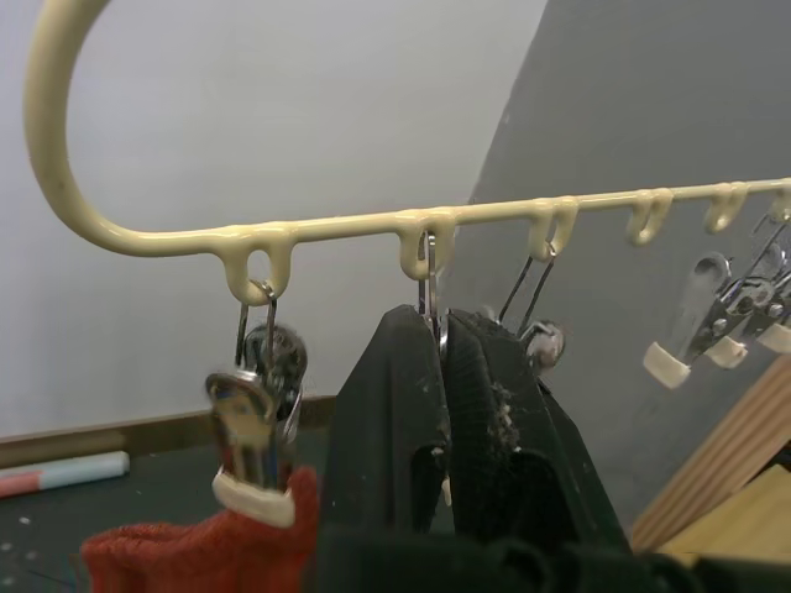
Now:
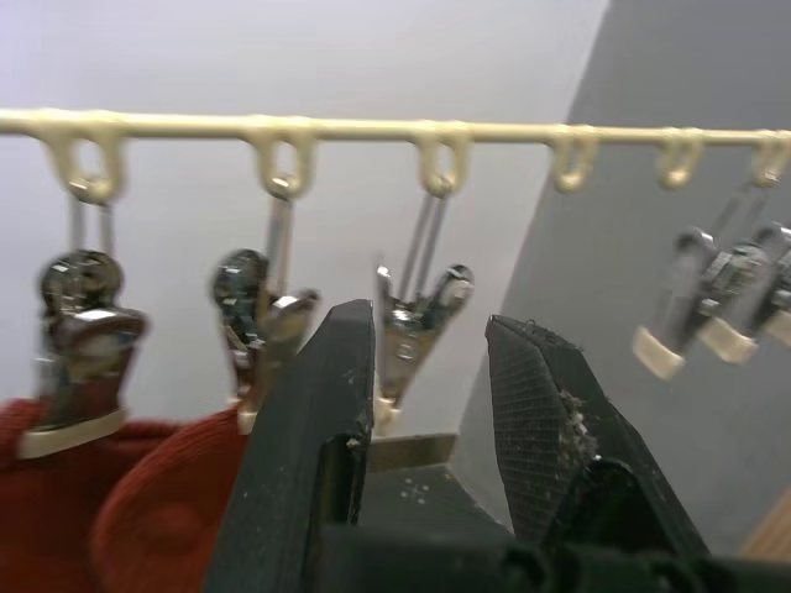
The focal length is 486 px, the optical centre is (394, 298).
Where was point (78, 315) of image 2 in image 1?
moved
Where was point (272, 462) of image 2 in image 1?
on the gripper
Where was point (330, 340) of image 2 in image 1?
on the gripper
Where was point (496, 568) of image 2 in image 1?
on the gripper
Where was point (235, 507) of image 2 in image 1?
on the gripper
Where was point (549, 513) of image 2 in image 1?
on the gripper
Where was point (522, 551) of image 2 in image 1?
on the gripper
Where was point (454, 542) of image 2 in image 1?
on the gripper
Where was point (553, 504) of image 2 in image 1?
on the gripper
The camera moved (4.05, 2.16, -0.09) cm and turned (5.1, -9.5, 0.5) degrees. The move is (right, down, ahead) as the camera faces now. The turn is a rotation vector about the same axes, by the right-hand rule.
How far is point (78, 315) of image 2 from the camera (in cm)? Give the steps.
Same point in image 1: it moved, so can't triangulate
Depth ≈ 13.0 cm
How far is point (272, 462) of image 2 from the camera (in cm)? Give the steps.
Same point in image 1: it moves with the camera, so can't triangulate
Depth ≈ 6.2 cm
